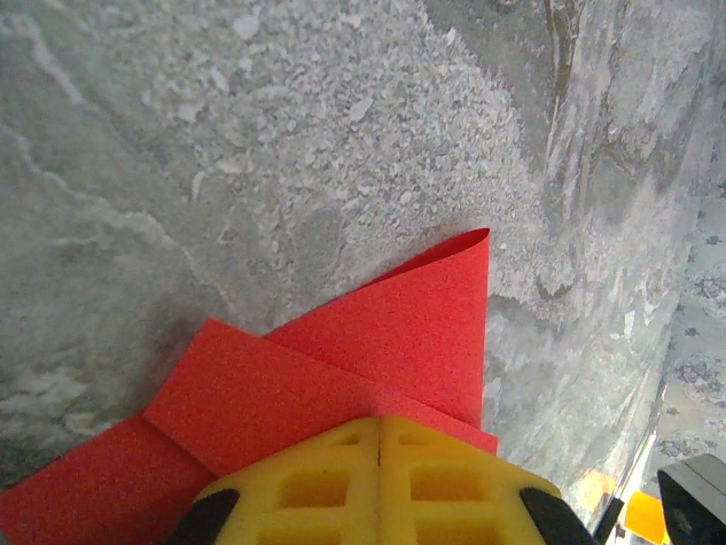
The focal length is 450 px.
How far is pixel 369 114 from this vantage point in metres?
0.08

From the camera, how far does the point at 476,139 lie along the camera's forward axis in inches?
4.05

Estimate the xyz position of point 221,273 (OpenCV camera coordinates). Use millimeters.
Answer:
(-19, 0, 62)

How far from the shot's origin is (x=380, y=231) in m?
0.09

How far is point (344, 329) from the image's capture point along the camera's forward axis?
8.2cm

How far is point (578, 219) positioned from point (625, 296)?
126 millimetres

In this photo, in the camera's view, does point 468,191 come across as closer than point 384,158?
No

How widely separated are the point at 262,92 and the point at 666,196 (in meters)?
0.32

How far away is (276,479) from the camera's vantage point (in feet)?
0.22

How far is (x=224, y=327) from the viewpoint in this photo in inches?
2.47

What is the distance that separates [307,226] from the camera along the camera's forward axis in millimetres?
72

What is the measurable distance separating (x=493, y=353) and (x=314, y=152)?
93mm

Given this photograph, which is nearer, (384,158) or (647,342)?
(384,158)

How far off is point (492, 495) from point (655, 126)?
0.787 feet

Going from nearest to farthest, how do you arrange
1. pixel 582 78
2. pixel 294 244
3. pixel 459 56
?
pixel 294 244 → pixel 459 56 → pixel 582 78

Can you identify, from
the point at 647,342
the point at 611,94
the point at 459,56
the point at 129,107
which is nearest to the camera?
the point at 129,107

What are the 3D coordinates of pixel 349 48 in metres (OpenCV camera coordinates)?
(-0.002, -0.035, 0.070)

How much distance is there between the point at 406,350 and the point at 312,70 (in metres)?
0.06

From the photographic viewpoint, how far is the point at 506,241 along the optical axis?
0.415 ft

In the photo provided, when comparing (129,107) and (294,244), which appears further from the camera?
(294,244)

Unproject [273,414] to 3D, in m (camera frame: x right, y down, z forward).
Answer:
(-0.014, 0.023, 0.072)

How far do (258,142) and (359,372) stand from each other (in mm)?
46

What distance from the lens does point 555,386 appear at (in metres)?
0.19
